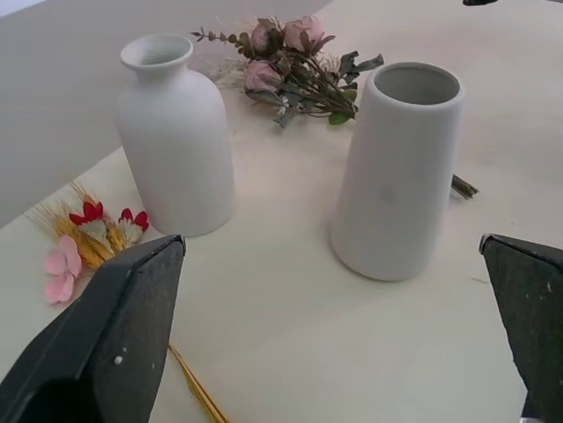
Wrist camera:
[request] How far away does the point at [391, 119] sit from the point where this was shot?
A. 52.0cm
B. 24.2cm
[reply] B.
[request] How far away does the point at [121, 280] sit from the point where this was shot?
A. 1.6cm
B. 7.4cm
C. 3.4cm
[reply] B.
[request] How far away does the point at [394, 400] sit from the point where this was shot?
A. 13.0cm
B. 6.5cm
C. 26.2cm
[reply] C.
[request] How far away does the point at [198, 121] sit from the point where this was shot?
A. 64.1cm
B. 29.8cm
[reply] B.
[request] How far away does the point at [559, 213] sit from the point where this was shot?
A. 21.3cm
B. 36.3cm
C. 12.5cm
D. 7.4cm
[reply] B.
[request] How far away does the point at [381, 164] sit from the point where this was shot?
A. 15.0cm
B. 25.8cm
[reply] B.
